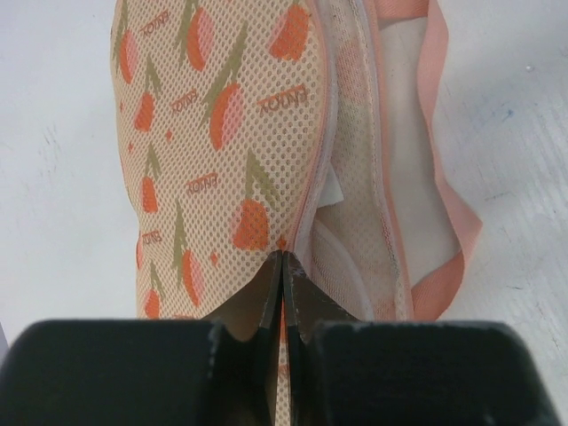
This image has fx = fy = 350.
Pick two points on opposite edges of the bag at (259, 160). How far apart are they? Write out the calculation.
Physical span ≈ 17.9 cm
Opposite edges: (121, 160), (439, 160)
Span in pixels = 439 - 121 = 318 px
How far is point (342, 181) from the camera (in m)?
0.17
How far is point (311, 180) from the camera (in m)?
0.14
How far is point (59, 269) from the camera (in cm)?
36.2
